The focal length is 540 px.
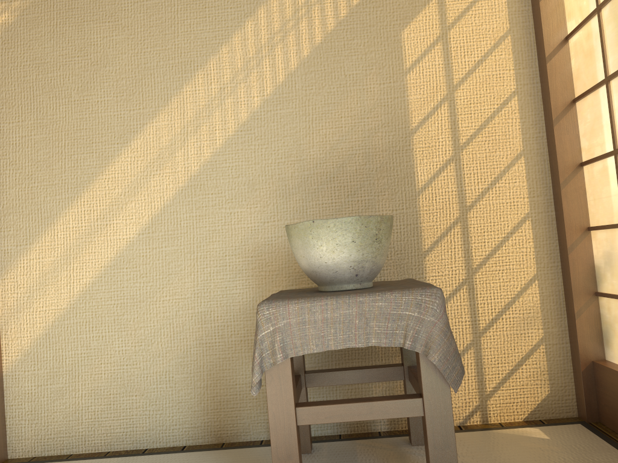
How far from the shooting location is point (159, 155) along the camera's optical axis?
224cm

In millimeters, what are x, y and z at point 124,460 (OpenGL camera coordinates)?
(-700, -872, -2033)

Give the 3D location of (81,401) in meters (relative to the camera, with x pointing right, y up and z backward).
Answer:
(-0.94, -0.70, -2.20)

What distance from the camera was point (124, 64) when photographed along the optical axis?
226 cm

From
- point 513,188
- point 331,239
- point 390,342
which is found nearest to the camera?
point 390,342

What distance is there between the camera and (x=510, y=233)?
214 cm

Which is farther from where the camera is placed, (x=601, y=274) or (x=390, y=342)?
(x=601, y=274)

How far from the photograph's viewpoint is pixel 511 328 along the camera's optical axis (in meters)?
2.13

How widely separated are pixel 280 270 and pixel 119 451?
99 cm

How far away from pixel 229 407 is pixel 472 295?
1078 mm

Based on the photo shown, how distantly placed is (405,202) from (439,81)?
513 millimetres

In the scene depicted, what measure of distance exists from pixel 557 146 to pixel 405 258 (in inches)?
28.7

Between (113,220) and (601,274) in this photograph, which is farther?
(113,220)

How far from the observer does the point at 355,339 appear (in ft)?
4.93

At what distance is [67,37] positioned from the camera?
2.28 meters

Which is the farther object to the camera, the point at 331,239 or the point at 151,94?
the point at 151,94

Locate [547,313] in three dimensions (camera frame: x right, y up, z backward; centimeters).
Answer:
(94, -32, -212)

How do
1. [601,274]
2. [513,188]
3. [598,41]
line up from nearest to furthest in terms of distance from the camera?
[598,41] < [601,274] < [513,188]

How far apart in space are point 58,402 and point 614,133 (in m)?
2.35

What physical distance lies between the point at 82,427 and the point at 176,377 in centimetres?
44

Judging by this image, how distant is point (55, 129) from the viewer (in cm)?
226

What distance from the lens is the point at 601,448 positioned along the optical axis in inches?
68.8

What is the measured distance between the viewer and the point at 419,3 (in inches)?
86.8
